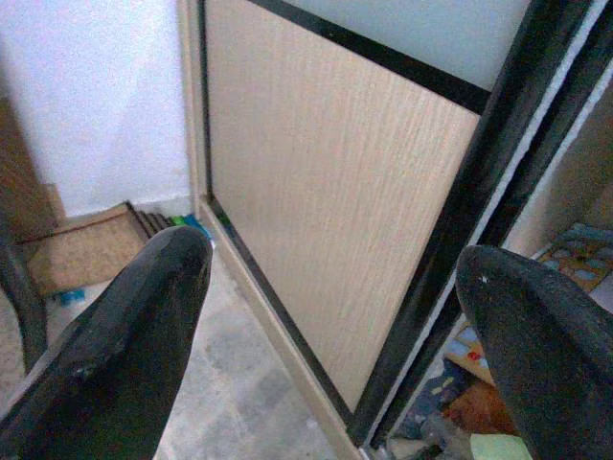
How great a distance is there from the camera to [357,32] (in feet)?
1.54

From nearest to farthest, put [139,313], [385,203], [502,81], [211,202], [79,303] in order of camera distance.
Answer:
[139,313] < [502,81] < [385,203] < [79,303] < [211,202]

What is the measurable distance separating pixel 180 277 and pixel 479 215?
0.36 meters

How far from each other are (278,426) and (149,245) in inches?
32.16

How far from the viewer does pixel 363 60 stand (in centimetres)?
46.3

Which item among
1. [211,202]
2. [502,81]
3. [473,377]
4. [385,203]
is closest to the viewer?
[502,81]

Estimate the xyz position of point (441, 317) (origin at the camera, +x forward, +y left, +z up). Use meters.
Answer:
(0.480, -0.160, -0.106)

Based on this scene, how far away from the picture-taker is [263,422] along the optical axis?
80.0cm

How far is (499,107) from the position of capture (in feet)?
1.09

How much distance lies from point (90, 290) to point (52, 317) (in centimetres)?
10.0

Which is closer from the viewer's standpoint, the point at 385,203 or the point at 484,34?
the point at 484,34

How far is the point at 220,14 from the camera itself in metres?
0.80

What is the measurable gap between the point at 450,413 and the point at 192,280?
65.4 cm

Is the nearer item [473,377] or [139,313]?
[139,313]

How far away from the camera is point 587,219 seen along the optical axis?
76.6cm

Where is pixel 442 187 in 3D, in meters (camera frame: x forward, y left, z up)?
(0.406, -0.136, 0.046)

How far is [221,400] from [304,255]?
0.37 m

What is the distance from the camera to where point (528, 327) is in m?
0.07

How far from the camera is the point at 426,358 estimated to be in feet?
1.76

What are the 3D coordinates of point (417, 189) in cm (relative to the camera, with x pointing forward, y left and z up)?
(43.6, -11.8, 4.7)

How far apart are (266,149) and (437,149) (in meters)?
0.42

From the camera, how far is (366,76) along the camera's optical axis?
1.527 ft

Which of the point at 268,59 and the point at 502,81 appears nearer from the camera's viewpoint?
the point at 502,81
